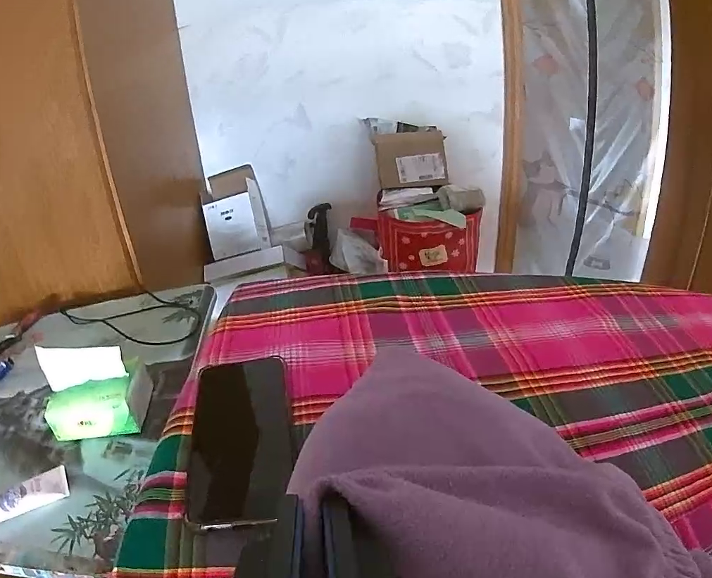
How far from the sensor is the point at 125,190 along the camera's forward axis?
33.61 inches

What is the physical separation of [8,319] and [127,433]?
0.817m

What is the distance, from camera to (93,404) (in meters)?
0.456

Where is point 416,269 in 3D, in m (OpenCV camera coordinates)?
(0.172, -0.057, 1.233)

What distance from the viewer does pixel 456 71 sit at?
1212 millimetres

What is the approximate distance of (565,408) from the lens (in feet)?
1.083

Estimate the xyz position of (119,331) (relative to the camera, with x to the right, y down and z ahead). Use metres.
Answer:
(-0.427, 0.061, 0.700)

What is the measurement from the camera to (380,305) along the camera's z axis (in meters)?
0.473

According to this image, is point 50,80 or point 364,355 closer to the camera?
point 364,355

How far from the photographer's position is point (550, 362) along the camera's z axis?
0.385 metres

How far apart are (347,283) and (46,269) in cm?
81.4

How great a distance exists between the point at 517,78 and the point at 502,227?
0.529 meters

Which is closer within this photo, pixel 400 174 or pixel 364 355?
pixel 364 355

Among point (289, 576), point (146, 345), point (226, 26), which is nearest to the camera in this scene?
point (289, 576)

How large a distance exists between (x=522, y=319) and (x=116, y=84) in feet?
3.067

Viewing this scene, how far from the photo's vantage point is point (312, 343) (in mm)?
417

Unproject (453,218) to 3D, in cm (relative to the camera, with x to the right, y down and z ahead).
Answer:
(25.9, -19.6, 113.6)

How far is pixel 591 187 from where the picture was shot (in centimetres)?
165.5

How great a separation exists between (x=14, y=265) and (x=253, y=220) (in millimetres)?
721

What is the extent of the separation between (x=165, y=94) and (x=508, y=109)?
1.015 metres

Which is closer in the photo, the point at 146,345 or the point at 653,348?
the point at 653,348

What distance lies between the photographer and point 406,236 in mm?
1186

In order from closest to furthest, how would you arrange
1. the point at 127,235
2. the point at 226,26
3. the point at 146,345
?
1. the point at 146,345
2. the point at 127,235
3. the point at 226,26
